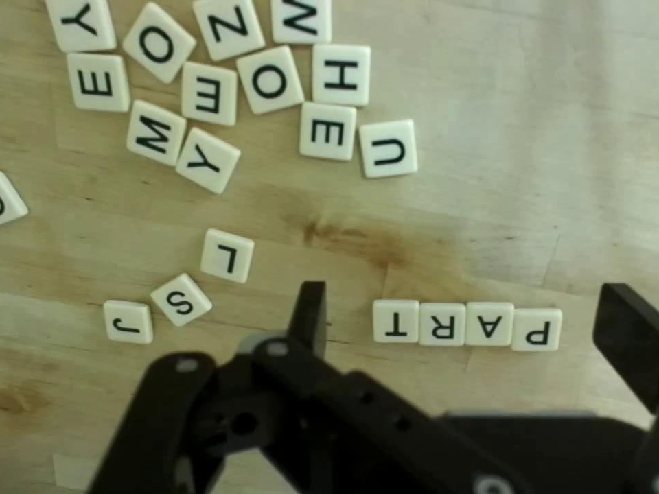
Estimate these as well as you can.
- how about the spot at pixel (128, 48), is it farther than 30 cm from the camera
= no
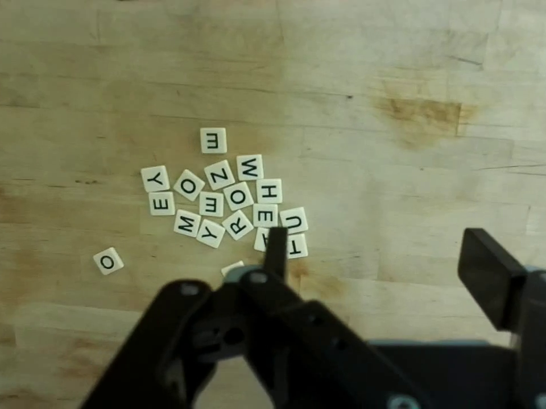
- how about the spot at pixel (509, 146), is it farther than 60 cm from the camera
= no
